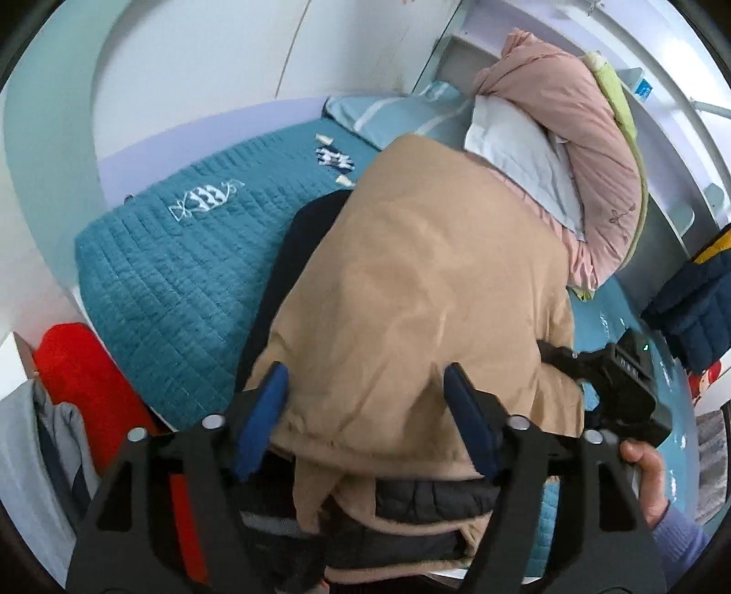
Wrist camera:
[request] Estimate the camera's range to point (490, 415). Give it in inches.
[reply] The depth is 3.0 in.
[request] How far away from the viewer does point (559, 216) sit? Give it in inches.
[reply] 19.2 in from the camera.
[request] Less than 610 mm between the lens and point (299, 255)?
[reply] yes
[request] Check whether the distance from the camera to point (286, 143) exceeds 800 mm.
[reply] no
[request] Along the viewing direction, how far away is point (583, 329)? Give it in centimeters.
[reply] The depth is 51.1 cm.
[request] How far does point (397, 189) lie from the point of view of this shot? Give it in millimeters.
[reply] Roughly 171 mm from the viewpoint.
